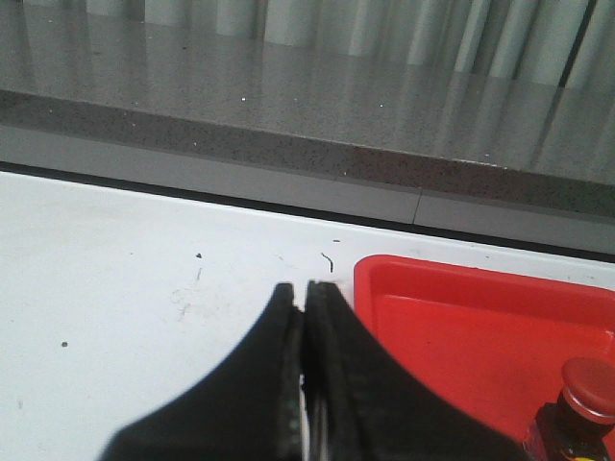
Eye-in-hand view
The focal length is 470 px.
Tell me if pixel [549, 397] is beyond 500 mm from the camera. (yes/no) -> no
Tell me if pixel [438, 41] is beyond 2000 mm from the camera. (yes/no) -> no
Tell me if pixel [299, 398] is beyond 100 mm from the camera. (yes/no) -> no
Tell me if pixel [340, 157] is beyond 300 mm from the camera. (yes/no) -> yes
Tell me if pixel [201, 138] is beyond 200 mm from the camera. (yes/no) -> yes
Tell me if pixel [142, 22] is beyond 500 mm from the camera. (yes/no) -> yes
